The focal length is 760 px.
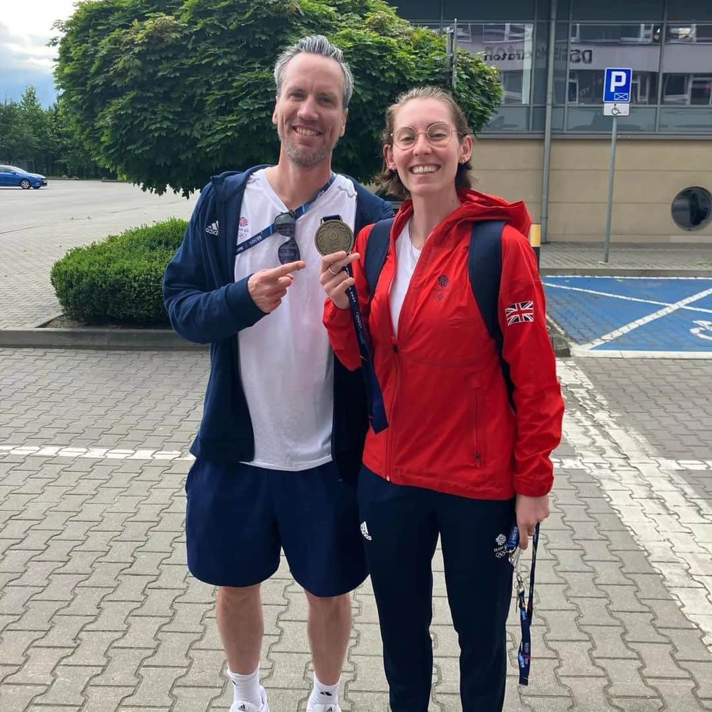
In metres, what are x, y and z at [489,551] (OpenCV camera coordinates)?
(0.37, 0.54, 2.12)

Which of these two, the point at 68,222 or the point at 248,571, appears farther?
the point at 68,222

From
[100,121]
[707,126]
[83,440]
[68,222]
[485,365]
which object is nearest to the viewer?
[485,365]

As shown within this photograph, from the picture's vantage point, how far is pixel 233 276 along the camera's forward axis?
2.38 m

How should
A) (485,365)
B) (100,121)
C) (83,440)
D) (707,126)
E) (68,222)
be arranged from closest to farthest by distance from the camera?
1. (485,365)
2. (83,440)
3. (100,121)
4. (707,126)
5. (68,222)

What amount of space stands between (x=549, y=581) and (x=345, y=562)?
165 cm

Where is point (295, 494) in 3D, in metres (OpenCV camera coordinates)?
(-0.19, 0.43, 2.40)

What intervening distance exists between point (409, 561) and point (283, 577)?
1.65m

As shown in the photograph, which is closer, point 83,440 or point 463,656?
point 463,656

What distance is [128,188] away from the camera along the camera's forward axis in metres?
48.6

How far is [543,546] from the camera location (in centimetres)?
405

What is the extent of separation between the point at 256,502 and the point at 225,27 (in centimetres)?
766

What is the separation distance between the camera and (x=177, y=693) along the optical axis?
9.35 ft

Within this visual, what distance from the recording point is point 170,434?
18.8ft

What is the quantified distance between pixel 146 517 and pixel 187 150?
578 cm

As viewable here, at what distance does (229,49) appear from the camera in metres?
8.71

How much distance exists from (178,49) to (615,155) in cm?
985

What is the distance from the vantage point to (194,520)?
2.46 metres

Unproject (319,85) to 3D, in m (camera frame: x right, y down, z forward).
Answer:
(-0.11, -0.82, 2.30)

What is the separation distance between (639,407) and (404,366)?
4876mm

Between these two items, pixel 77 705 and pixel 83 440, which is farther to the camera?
pixel 83 440

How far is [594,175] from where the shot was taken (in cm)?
1593

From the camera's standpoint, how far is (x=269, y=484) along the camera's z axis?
7.95 ft
